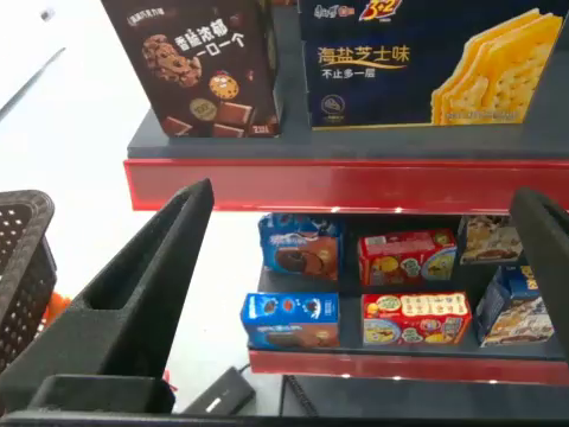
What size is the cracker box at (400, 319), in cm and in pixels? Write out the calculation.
Physical size ~ 14.4 cm
Edges: (363, 319), (470, 319)
Apparent size = 470 - 363 = 107 px
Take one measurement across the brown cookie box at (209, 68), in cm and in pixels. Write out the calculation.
Physical size ~ 9.2 cm
Edges: (134, 68), (276, 68)
Apparent size = 276 - 134 = 142 px
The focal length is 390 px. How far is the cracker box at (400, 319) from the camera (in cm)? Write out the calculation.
Depth = focal length * physical size / apparent size = 390 * 14.4 / 107 = 52.5 cm
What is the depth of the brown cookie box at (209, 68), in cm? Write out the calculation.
Depth = focal length * physical size / apparent size = 390 * 9.2 / 142 = 25.3 cm
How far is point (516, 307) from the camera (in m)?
0.48
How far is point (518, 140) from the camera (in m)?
0.28
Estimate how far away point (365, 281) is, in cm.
62.7
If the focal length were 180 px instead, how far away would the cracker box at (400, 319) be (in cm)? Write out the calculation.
Depth = focal length * physical size / apparent size = 180 * 14.4 / 107 = 24.2 cm
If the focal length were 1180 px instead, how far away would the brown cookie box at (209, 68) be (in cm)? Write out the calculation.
Depth = focal length * physical size / apparent size = 1180 * 9.2 / 142 = 76.5 cm
